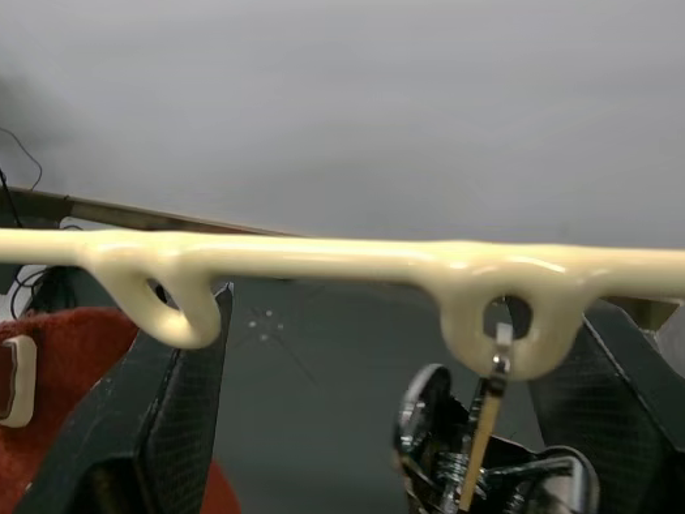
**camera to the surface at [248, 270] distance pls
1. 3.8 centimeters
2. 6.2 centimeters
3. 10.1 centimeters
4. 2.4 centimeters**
2. 6.2 centimeters

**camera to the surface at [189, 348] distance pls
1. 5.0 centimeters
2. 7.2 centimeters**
2. 7.2 centimeters

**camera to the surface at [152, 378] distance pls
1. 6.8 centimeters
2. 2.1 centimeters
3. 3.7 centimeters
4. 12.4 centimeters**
1. 6.8 centimeters

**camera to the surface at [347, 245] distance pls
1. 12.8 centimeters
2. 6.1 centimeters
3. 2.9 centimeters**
2. 6.1 centimeters

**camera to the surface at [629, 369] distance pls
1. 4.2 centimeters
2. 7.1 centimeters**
2. 7.1 centimeters

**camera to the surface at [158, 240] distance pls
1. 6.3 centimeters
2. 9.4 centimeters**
1. 6.3 centimeters

